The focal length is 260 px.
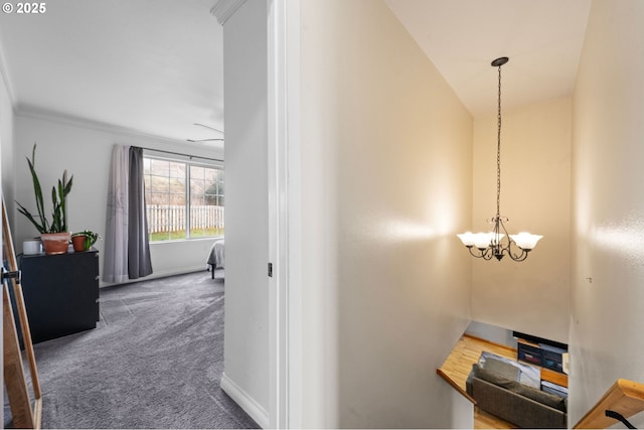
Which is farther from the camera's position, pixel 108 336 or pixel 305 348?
pixel 108 336

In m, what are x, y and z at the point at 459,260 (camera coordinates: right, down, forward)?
(1.63, 0.54, 3.07)

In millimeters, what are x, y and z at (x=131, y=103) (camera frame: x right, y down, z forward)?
(-2326, -1363, 3160)

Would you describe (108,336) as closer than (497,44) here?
No

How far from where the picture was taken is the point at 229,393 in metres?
1.73

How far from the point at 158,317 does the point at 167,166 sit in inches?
118

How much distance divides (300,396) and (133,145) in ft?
15.9

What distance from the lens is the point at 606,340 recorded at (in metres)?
1.22

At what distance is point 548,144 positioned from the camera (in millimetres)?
3070

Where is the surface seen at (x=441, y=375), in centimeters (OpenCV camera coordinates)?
(106, 143, 231)

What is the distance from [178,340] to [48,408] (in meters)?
0.92

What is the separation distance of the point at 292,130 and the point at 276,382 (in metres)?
1.04

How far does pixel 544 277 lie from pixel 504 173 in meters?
1.35

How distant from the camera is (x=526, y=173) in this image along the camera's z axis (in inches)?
127

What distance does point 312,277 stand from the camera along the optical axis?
109cm

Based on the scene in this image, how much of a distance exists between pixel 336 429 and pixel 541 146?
145 inches

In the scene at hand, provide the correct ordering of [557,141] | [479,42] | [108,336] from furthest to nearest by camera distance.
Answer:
[557,141] > [108,336] > [479,42]

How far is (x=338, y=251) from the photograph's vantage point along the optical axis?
1229 millimetres

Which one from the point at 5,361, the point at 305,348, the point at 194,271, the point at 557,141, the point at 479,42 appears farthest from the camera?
the point at 194,271

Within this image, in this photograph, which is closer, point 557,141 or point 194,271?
point 557,141

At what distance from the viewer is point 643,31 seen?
0.82m

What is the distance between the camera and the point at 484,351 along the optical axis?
3293 millimetres

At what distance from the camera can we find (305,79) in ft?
3.46
